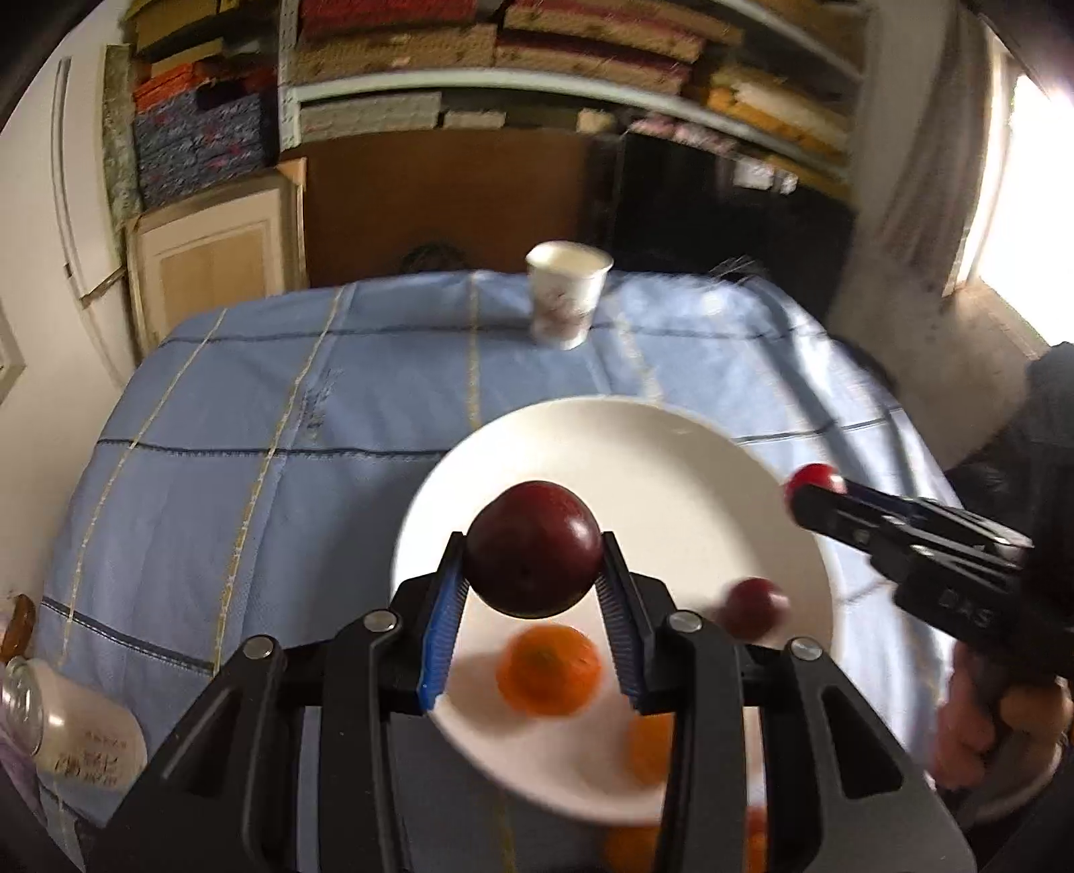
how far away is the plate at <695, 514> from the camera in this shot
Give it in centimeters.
26.4 centimeters
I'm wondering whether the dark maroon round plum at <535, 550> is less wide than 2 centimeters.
Nope
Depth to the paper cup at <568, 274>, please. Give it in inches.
13.0 inches
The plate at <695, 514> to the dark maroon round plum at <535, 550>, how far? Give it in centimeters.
19.9 centimeters
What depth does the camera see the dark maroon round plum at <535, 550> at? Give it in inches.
4.0 inches
